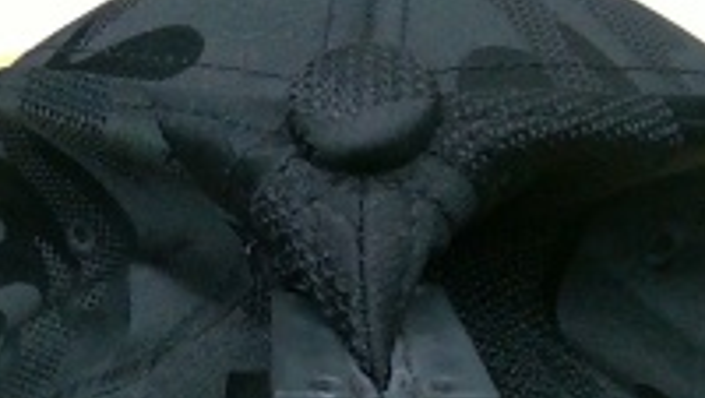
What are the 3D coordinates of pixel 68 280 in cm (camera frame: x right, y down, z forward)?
(-4.8, 1.4, 12.5)

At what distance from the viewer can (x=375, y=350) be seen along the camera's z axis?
0.090m

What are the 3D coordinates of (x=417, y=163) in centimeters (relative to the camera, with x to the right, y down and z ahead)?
(0.8, -0.4, 10.0)

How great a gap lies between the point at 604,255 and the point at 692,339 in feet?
0.071

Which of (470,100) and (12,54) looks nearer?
(470,100)

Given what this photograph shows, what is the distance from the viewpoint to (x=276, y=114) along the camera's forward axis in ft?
0.347

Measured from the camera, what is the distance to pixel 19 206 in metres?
0.125

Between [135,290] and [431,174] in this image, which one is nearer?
[431,174]

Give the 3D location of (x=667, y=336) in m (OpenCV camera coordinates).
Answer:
(0.050, 0.022, 0.125)

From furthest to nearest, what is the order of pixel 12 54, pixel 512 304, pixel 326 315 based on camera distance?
pixel 12 54
pixel 512 304
pixel 326 315

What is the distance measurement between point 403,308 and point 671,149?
0.042 meters

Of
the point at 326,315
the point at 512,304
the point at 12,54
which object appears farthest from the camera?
the point at 12,54

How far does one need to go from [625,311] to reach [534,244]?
0.067ft

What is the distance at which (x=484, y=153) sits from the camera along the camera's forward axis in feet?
0.326

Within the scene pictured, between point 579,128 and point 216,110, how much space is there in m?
0.048

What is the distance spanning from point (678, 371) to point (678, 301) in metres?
0.011

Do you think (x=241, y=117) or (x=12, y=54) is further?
(x=12, y=54)

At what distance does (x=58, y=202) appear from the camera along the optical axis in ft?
0.399

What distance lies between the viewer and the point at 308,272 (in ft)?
0.311

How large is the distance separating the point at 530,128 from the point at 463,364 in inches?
1.31

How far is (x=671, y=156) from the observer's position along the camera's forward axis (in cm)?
10.7

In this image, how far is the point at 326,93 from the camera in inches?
4.06

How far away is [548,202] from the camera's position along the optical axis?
0.368 feet
